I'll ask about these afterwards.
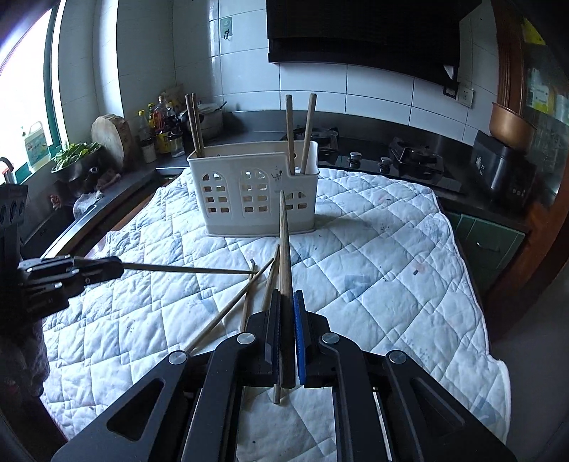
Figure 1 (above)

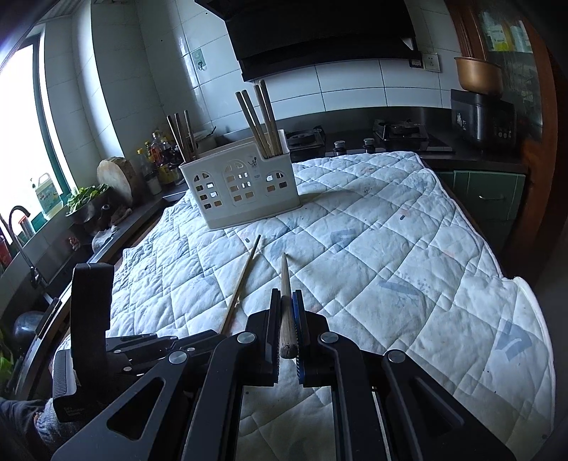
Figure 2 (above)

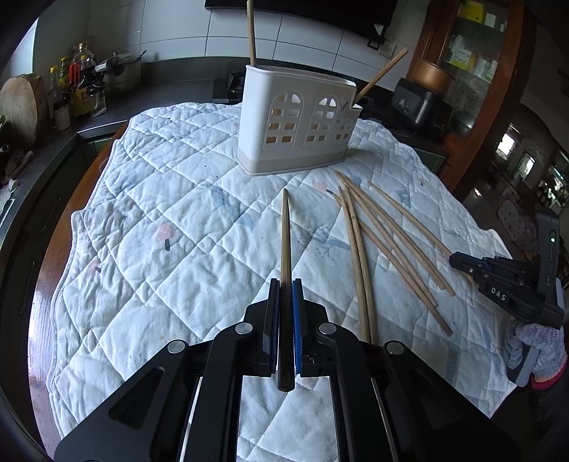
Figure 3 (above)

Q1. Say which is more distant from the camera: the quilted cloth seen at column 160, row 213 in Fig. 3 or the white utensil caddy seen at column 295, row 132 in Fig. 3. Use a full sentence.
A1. Looking at the quilted cloth seen at column 160, row 213 in Fig. 3 and the white utensil caddy seen at column 295, row 132 in Fig. 3, the one further back is the white utensil caddy.

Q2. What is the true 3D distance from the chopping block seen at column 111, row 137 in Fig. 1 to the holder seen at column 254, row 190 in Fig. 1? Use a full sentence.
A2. A straight line from the chopping block seen at column 111, row 137 in Fig. 1 to the holder seen at column 254, row 190 in Fig. 1 would be 83.4 centimeters long.

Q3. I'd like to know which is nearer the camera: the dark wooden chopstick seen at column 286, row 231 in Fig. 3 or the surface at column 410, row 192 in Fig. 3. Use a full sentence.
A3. Between the dark wooden chopstick seen at column 286, row 231 in Fig. 3 and the surface at column 410, row 192 in Fig. 3, the one that comes first in depth is the dark wooden chopstick seen at column 286, row 231 in Fig. 3.

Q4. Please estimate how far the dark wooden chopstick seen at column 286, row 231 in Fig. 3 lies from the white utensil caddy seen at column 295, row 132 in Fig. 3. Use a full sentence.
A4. The vector from the dark wooden chopstick seen at column 286, row 231 in Fig. 3 to the white utensil caddy seen at column 295, row 132 in Fig. 3 has a length of 15.8 centimeters.

